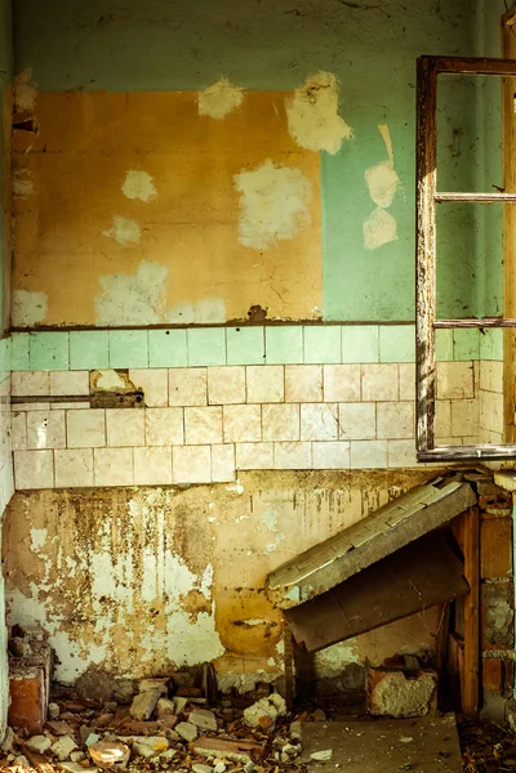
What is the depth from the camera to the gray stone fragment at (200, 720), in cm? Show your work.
Edge pixels: (187, 720), (216, 720)
Real size parallel to the image plane ≈ 13.9 cm
Size in the image = 216 - 187 = 29 px
Focal length ≈ 800 px
Depth = focal length * real size / size in the image = 800 * 13.9 / 29 = 383.4 cm
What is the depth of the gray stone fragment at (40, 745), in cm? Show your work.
Edge pixels: (26, 744), (51, 744)
Real size parallel to the image plane ≈ 11.2 cm
Size in the image = 51 - 26 = 25 px
Depth = focal length * real size / size in the image = 800 * 11.2 / 25 = 358.4 cm
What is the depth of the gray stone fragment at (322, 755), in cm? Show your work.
Edge pixels: (309, 757), (332, 755)
Real size parallel to the image plane ≈ 9.9 cm
Size in the image = sqrt((332 - 309)^2 + (757 - 755)^2) = 23 px
Depth = focal length * real size / size in the image = 800 * 9.9 / 23 = 344.3 cm
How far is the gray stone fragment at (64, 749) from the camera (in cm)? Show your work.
Edge pixels: (72, 738), (55, 756)
Real size parallel to the image plane ≈ 10.8 cm
Size in the image = sqrt((72 - 55)^2 + (756 - 738)^2) = 25 px
Depth = focal length * real size / size in the image = 800 * 10.8 / 25 = 345.6 cm
